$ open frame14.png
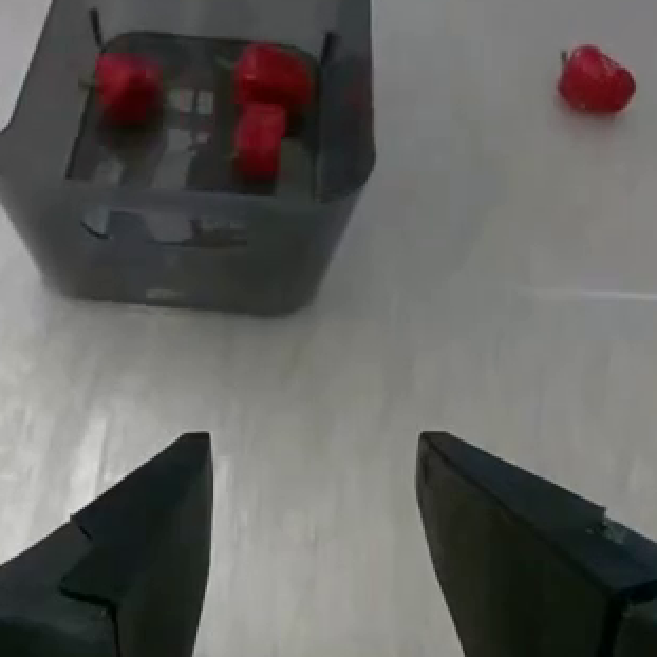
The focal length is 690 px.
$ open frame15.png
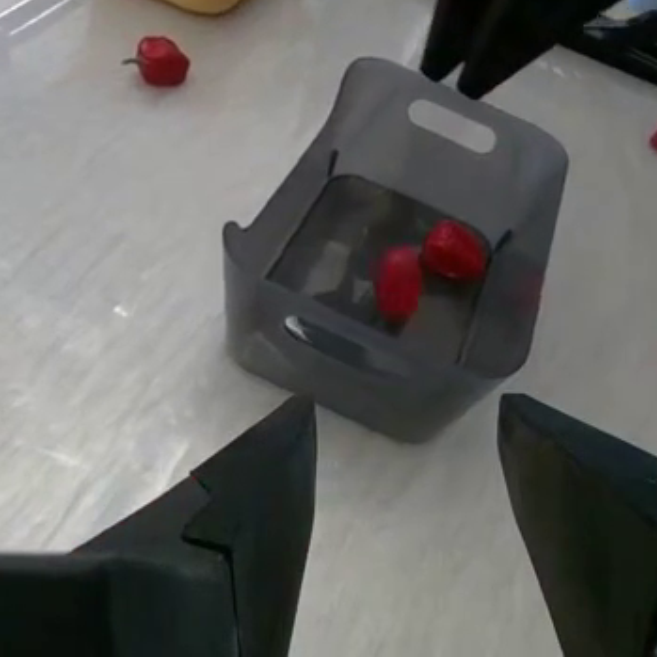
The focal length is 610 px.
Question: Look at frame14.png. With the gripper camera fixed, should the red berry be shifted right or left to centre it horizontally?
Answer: Left.

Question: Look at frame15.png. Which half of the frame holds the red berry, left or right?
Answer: Right.

